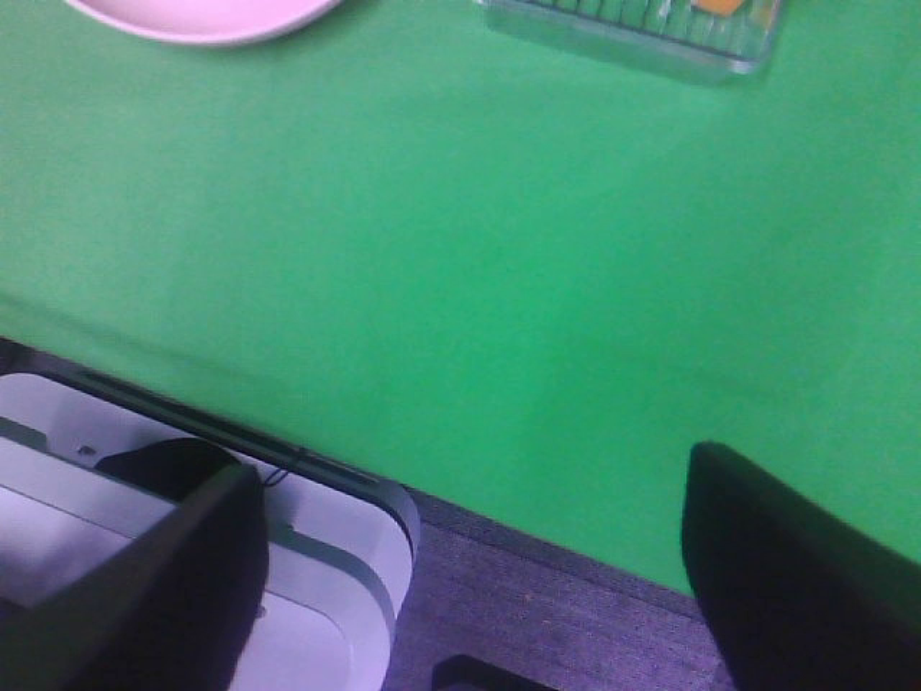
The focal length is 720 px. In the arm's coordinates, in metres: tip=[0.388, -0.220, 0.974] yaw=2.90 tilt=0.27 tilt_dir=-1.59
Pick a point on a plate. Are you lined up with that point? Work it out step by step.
Plate: at (151, 22)
Going straight down, the gripper lands at: (478, 337)
Offset right in the picture ≈ -0.158 m
Offset up in the picture ≈ 0.148 m
Picture right, in the arm's axes = (cos(yaw), sin(yaw)) = (cos(2.90), sin(2.90)) = (-0.971, 0.239)
Picture up, in the arm's axes = (-sin(yaw), cos(yaw)) = (-0.239, -0.971)
Move = offset right × picture right + offset up × picture up = -0.158 × (-0.971, 0.239) + 0.148 × (-0.239, -0.971) = (0.118, -0.181) m
New position = tip + move = (0.388, -0.220) + (0.118, -0.181) = (0.506, -0.401) m
Distance to move = √(0.118² + (-0.181)²) = 0.216 m
Lined up (within 0.02 m)? 0.216 ≥ 0.02, so no
